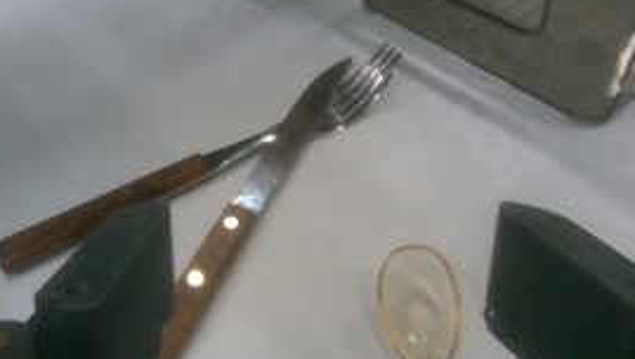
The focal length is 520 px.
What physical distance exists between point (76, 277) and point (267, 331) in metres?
0.122

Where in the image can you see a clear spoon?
[421,315]

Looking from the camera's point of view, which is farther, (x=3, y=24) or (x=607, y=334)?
(x=3, y=24)

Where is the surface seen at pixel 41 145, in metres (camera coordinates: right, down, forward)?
(-0.148, -0.018, 0.266)

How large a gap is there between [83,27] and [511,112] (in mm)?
270

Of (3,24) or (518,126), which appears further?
(3,24)

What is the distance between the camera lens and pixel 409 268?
0.195 meters

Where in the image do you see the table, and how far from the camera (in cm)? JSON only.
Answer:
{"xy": [43, 93], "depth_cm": 29.4}

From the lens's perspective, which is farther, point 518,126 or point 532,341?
point 518,126

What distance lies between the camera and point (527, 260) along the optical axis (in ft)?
0.296

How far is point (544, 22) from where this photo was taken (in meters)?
0.212

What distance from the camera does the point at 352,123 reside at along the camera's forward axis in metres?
0.246

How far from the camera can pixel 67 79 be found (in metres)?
0.300

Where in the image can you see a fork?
(140, 192)

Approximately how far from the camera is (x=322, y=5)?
31.3cm

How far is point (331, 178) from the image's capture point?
22.7 centimetres

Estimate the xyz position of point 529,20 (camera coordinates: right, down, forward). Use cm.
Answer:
(8.8, -6.6, 22.2)

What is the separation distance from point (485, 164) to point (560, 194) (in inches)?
1.23

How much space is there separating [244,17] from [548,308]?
0.274 metres

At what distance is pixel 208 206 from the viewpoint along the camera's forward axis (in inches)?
8.86
